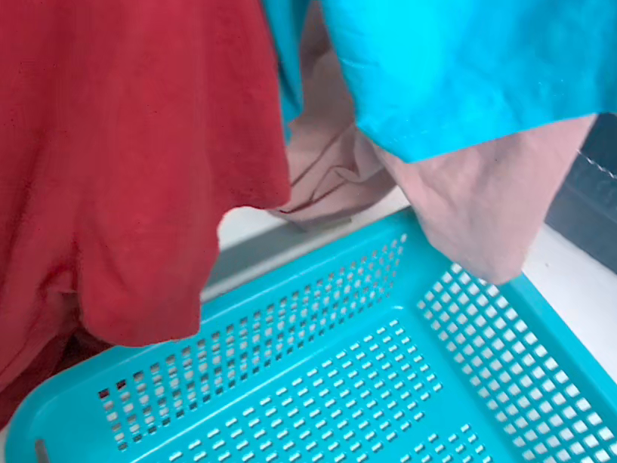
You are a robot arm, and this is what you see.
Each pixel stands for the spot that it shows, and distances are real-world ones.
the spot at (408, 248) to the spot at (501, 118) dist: 221 mm
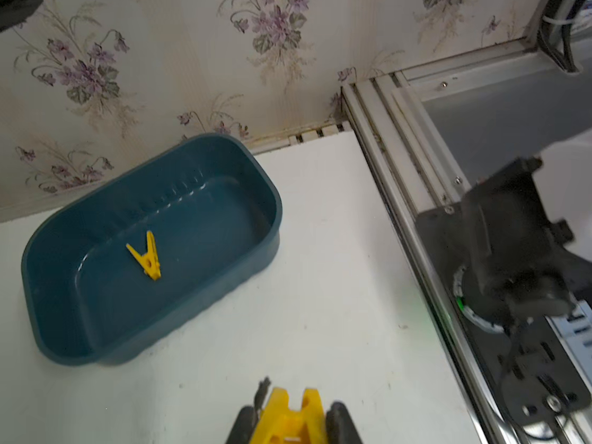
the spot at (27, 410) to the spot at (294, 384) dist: 256 mm
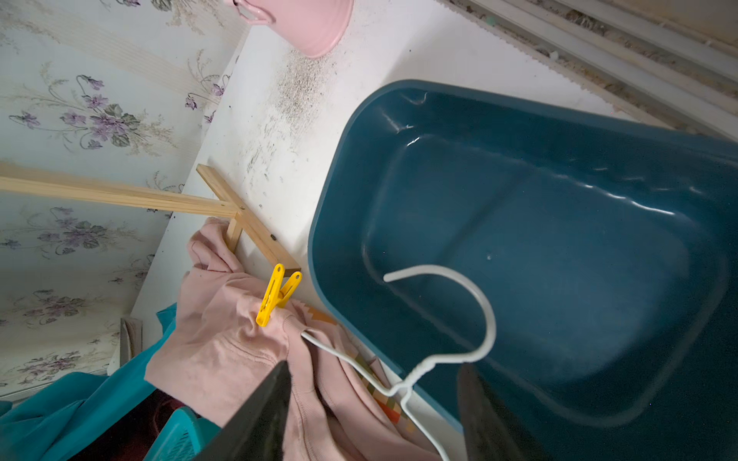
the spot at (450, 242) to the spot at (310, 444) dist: 191 mm
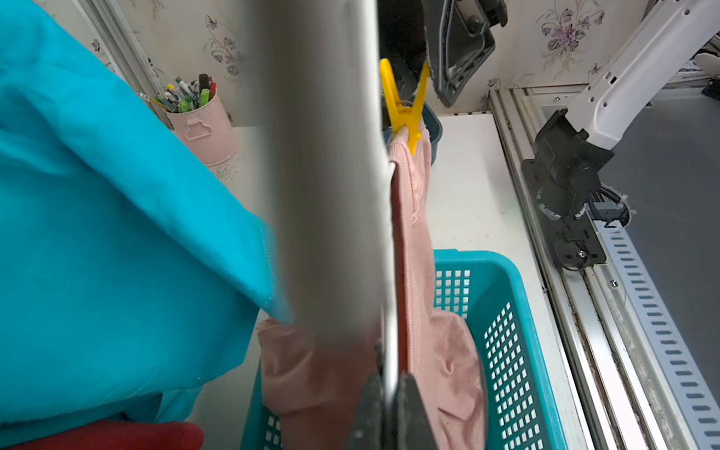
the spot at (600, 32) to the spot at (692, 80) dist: 241 mm
